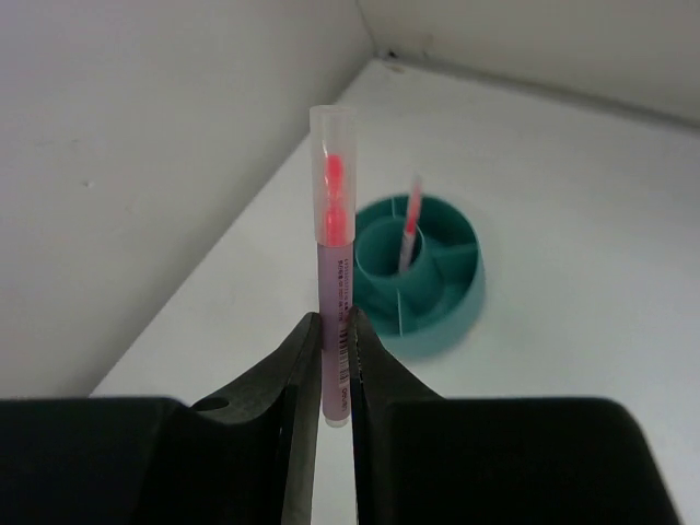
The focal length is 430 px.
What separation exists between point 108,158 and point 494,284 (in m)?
0.464

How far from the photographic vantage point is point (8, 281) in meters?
0.485

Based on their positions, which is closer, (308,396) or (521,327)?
(308,396)

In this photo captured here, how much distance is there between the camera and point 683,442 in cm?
33.7

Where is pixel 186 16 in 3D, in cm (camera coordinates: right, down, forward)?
(-19.4, -29.2, 50.2)

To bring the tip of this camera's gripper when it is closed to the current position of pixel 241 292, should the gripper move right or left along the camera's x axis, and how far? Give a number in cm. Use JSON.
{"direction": "left", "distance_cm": 14.1}

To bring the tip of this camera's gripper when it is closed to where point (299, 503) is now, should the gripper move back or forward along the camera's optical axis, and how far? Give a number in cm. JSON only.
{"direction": "back", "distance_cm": 8.2}

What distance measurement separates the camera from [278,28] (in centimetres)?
59.2

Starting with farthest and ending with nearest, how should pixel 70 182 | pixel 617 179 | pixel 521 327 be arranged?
pixel 70 182, pixel 617 179, pixel 521 327

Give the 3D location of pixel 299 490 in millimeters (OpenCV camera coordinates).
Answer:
(-8, 32, 61)

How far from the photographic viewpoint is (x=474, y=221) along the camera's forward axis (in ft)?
1.620

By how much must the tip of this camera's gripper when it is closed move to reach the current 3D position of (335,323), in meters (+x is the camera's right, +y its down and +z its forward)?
(0.000, -0.001, -0.015)

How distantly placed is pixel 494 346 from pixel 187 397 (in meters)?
0.365

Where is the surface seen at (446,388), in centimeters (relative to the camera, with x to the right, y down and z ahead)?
(9.2, 12.0, 42.0)

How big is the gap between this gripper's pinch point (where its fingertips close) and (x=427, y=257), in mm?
234

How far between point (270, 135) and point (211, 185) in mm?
120

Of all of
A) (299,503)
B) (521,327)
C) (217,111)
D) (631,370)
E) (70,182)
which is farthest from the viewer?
(217,111)

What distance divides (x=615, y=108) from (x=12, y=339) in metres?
0.768

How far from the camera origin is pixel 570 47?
0.495m

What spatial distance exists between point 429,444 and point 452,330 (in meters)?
0.363

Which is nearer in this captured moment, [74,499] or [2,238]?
[74,499]

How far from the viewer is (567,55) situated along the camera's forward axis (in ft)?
1.660

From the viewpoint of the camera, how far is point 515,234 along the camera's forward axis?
46.8cm

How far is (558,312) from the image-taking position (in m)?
0.416

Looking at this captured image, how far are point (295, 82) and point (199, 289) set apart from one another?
33.7 centimetres

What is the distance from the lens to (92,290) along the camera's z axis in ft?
1.835

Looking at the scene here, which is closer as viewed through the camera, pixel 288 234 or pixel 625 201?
pixel 625 201
